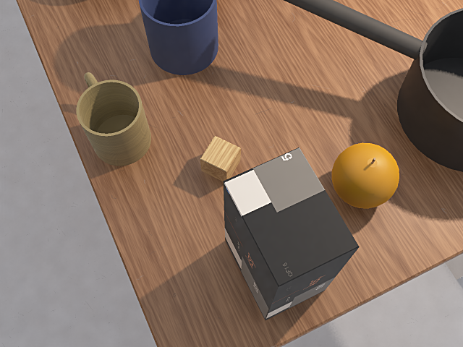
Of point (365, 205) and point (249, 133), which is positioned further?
point (249, 133)

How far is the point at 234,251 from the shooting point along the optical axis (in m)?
0.56

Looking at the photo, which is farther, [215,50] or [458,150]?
[215,50]

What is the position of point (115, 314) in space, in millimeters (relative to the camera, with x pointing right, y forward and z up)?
(-306, 1396, -373)

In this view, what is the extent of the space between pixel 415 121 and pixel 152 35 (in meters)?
0.32

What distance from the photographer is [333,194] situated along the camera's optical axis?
61.2cm

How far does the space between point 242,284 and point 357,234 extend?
141 mm

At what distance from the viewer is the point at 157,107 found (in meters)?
0.66

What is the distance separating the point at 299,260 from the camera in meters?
0.41

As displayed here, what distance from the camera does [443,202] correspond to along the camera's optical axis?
1.995ft

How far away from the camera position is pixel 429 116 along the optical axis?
0.58 metres

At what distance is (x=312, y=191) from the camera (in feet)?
1.41

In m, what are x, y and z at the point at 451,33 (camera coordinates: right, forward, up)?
(0.265, 0.638, 0.169)

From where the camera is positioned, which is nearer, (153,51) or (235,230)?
(235,230)

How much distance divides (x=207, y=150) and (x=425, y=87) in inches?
9.65

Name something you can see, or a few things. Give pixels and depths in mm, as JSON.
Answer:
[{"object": "mug", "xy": [112, 116], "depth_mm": 649}]

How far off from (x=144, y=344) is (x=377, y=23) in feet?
3.49

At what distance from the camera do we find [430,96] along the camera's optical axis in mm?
560
